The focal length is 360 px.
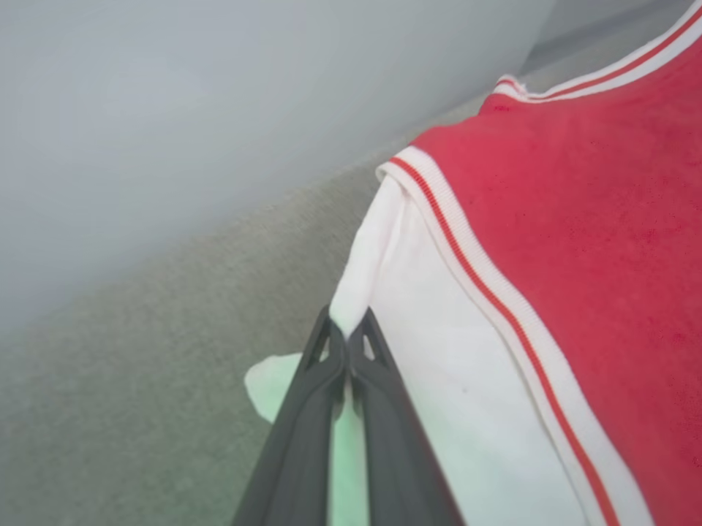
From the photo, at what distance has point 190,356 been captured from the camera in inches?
6.18

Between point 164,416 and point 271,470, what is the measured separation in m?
0.11

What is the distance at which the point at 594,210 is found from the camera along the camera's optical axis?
0.667 ft

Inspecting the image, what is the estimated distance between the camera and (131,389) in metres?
0.15

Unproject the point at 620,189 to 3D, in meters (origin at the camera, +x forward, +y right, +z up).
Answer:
(0.209, 0.161, 0.044)

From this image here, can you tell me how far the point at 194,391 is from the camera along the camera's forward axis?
151 millimetres

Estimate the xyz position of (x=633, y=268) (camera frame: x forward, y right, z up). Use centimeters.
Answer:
(18.6, 14.9, -0.3)

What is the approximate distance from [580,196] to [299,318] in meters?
0.17

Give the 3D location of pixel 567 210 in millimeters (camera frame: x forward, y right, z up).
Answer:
(202, 124, 30)

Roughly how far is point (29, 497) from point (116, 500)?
3.6 cm

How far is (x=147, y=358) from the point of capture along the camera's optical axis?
15.7cm

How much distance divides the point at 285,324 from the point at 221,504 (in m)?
0.07

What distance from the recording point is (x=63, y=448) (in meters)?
0.14

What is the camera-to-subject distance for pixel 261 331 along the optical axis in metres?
0.16

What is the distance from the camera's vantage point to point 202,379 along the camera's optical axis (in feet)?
0.50

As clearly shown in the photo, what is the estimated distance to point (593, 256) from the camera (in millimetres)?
191
